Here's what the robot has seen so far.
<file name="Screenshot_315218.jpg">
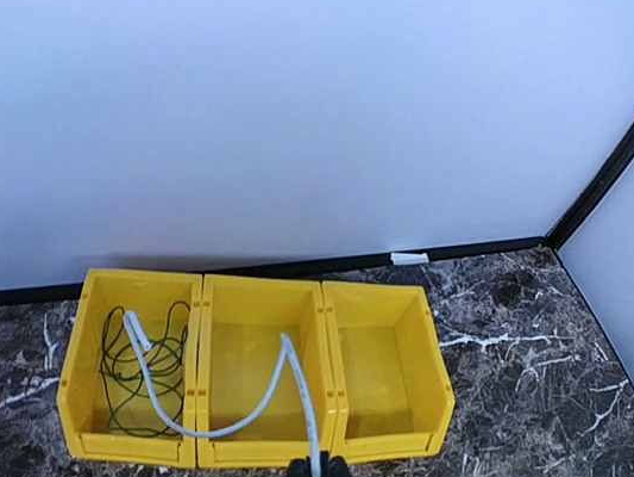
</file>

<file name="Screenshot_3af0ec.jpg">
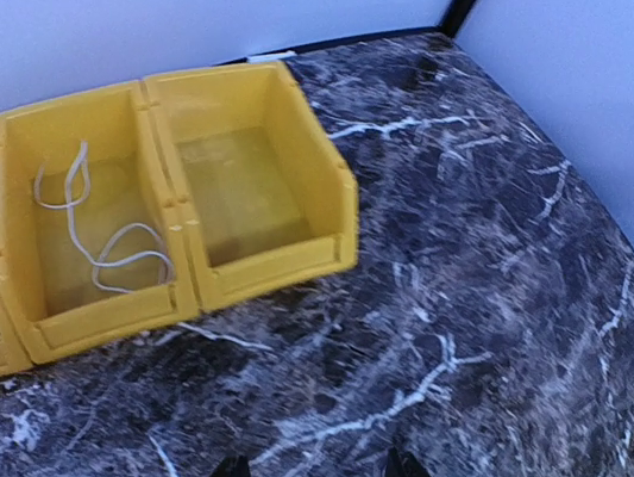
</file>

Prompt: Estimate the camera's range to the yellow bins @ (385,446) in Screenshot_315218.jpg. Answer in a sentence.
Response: As far as I can tell, the yellow bins @ (385,446) in Screenshot_315218.jpg is 35.5 cm from the camera.

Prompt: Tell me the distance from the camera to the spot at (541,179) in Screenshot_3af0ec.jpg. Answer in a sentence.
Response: The camera is separated from the spot at (541,179) in Screenshot_3af0ec.jpg by 47.7 cm.

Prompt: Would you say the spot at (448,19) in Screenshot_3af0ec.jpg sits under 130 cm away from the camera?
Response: yes

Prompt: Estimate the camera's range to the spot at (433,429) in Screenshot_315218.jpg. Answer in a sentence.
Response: The scene depth at the spot at (433,429) in Screenshot_315218.jpg is 37.0 cm.

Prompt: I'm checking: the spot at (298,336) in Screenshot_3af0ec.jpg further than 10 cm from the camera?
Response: yes

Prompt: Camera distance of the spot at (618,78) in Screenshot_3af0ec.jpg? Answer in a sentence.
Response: Measured from the camera, the spot at (618,78) in Screenshot_3af0ec.jpg is 46.5 cm away.

